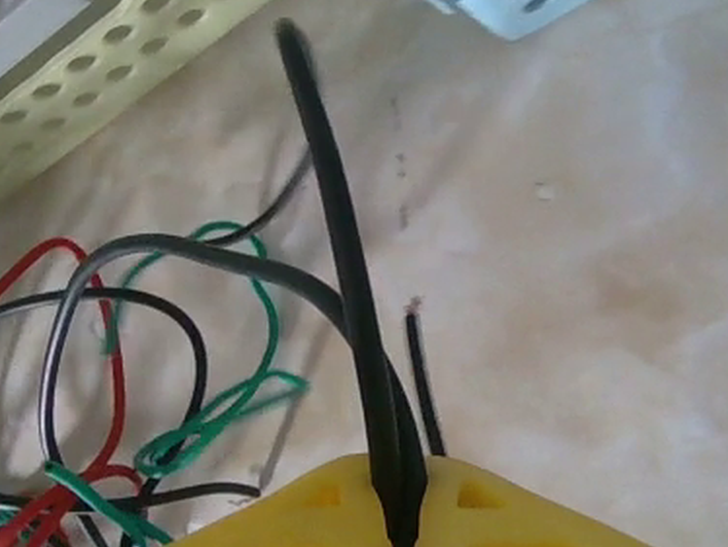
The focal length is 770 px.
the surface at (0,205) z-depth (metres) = 0.281
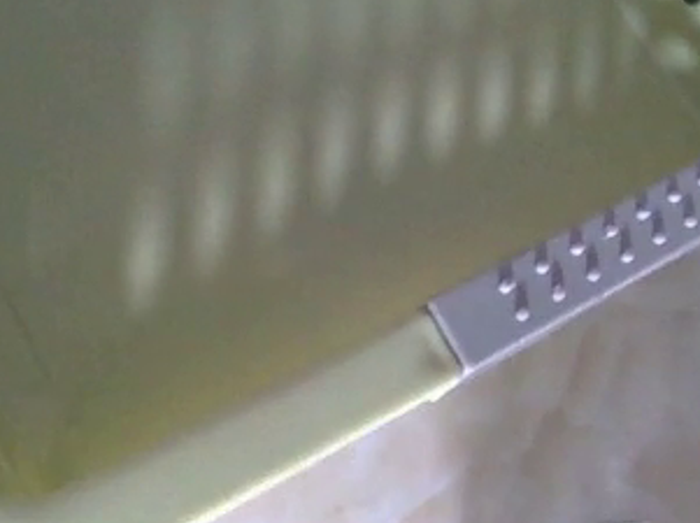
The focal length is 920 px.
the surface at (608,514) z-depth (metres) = 0.203
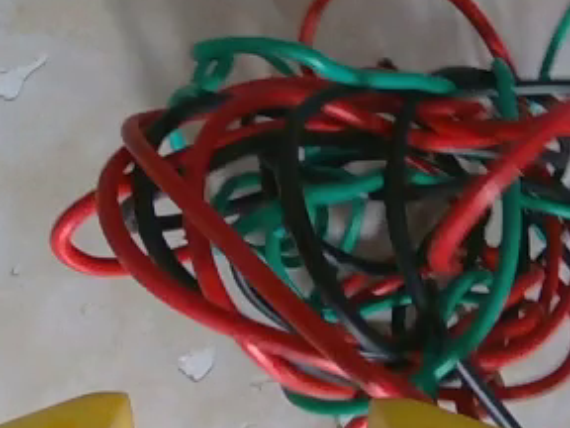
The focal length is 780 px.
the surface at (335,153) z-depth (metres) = 0.147
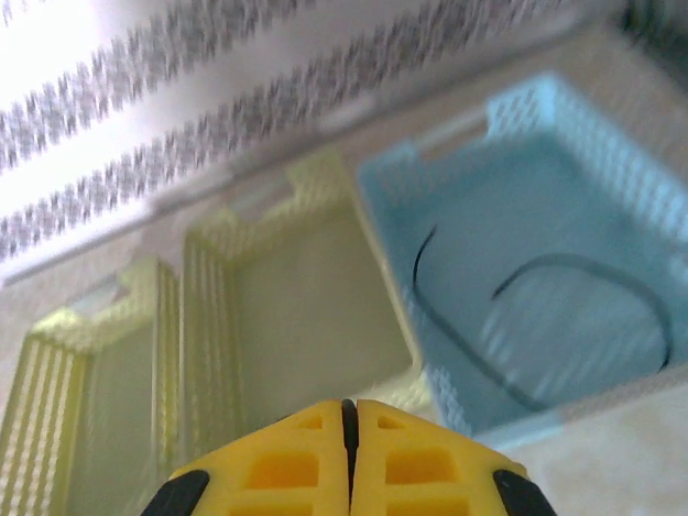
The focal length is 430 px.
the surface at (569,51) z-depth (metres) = 0.531
